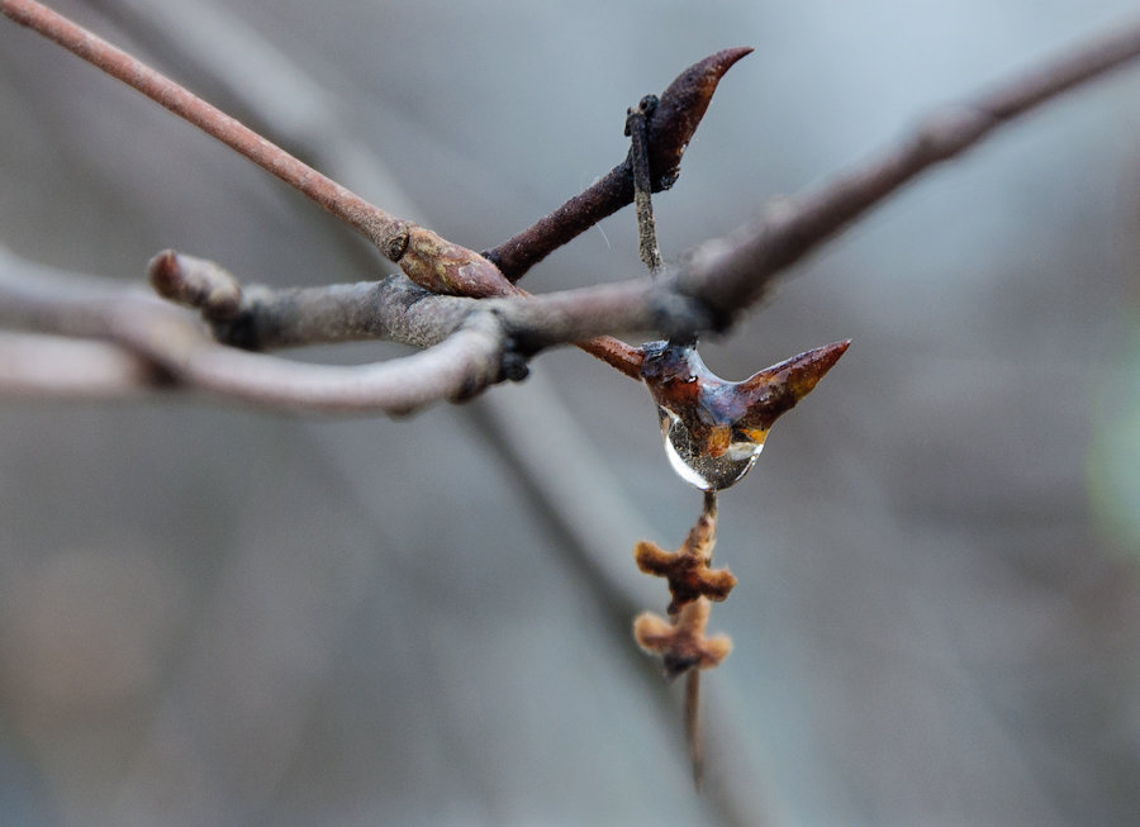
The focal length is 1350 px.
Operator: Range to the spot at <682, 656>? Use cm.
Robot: It's roughly 6.3 centimeters from the lens.
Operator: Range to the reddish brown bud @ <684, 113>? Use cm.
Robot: It's roughly 5.6 centimeters from the lens.
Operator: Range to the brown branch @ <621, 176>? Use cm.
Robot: It's roughly 5.7 centimeters from the lens.
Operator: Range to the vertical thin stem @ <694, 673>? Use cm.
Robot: It's roughly 6.2 centimeters from the lens.
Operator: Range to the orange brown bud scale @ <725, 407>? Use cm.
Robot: It's roughly 5.7 centimeters from the lens.
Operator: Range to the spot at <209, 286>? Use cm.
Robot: It's roughly 7.0 centimeters from the lens.
